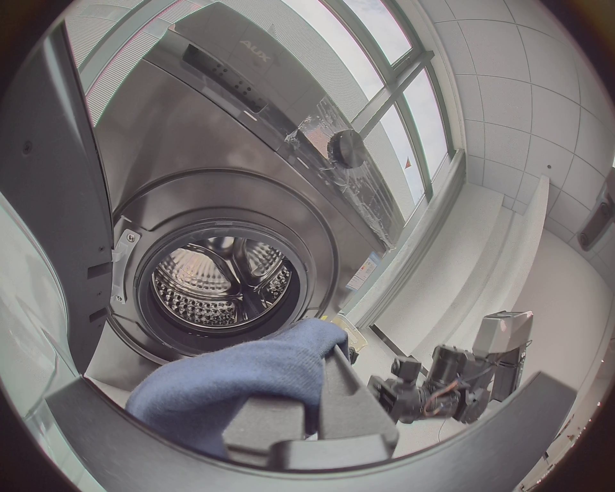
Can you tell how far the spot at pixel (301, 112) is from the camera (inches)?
Approx. 6.8 in
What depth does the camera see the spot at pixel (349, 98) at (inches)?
Approx. 36.4 in
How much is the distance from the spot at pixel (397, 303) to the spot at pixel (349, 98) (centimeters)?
Approx. 240.7 cm
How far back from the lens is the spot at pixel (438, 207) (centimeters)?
Approx. 165.5 cm
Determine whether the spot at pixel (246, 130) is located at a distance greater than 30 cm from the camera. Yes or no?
No
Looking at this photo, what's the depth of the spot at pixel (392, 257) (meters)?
Approx. 1.816 m
